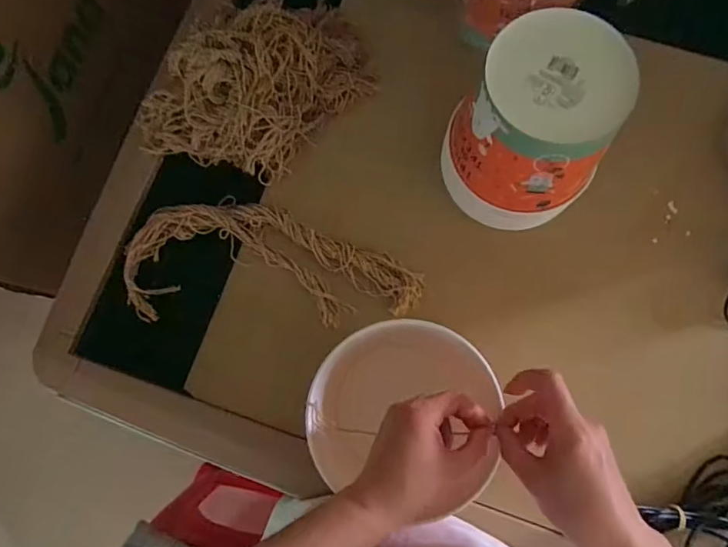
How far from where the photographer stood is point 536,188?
0.473m

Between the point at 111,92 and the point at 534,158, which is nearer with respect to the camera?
the point at 534,158

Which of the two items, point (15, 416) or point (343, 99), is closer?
point (343, 99)

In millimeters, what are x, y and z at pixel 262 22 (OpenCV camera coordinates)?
(-112, -278, 549)

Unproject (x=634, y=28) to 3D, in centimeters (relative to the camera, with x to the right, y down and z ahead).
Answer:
(37.1, -33.6, 66.4)

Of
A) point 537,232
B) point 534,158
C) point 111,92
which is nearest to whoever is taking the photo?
point 534,158

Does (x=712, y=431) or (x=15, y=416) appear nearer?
(x=712, y=431)

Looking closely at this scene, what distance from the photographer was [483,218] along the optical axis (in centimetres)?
56.5

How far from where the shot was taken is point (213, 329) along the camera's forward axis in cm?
57.9

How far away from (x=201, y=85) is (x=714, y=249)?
607 millimetres

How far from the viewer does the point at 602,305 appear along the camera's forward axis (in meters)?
0.599

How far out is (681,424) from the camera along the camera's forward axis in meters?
0.536

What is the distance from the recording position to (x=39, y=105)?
684 millimetres

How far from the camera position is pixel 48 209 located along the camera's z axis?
76.0cm

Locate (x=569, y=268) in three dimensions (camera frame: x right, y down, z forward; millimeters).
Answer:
(259, -6, 621)

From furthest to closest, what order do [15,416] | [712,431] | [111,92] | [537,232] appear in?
[15,416] → [111,92] → [537,232] → [712,431]

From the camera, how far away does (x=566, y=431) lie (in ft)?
1.135

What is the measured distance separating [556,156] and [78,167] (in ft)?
2.324

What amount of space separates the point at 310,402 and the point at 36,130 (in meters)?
0.580

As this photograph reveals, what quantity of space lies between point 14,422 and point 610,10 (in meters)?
1.405

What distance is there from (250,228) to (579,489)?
42.2 centimetres

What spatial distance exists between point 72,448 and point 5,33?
3.294 ft

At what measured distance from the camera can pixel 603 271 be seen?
602 millimetres
